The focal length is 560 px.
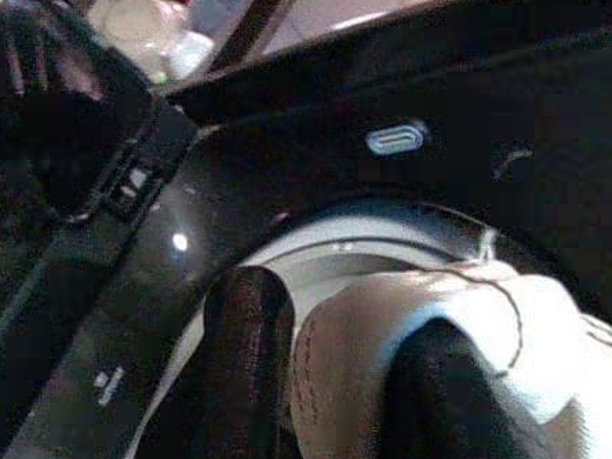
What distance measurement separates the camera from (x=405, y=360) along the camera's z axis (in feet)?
0.24

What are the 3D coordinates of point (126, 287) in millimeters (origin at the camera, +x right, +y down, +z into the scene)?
(-164, 53, 500)

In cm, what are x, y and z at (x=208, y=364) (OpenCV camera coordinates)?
(-1.3, 1.8, 7.2)

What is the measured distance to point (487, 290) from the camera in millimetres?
85

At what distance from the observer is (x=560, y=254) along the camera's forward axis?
0.36 meters

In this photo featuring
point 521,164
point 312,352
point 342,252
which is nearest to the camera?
point 312,352

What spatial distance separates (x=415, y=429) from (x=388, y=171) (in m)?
0.37

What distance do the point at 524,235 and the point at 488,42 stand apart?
128 mm

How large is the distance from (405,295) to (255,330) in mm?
22

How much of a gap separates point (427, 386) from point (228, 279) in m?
0.04

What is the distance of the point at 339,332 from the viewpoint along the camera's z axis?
0.289ft

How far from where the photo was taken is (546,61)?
1.043 feet

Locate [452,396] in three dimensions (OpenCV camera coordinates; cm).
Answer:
(1.7, 2.0, 6.7)

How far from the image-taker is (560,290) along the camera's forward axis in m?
0.09

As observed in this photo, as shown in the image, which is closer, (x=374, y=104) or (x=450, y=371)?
(x=450, y=371)

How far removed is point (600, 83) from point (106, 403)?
0.45 m

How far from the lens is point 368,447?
0.08 metres

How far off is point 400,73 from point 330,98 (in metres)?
0.06

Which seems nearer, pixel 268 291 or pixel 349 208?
pixel 268 291

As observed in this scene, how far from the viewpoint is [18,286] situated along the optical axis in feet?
1.39

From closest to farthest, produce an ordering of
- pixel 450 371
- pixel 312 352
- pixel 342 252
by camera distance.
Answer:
1. pixel 450 371
2. pixel 312 352
3. pixel 342 252

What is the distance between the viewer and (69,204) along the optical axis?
455mm

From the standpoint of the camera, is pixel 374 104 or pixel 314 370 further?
pixel 374 104
